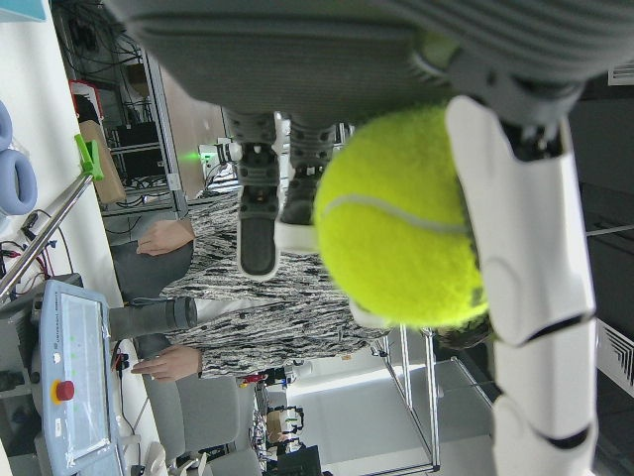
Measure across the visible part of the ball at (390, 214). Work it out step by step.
Actual size ≈ 5.2 cm
Edges: (371, 121), (413, 326)
Apparent size = sqrt((413 - 371)^2 + (326 - 121)^2) = 209 px
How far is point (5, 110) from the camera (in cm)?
72.9
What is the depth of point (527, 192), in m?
0.070
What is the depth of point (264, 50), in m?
0.082
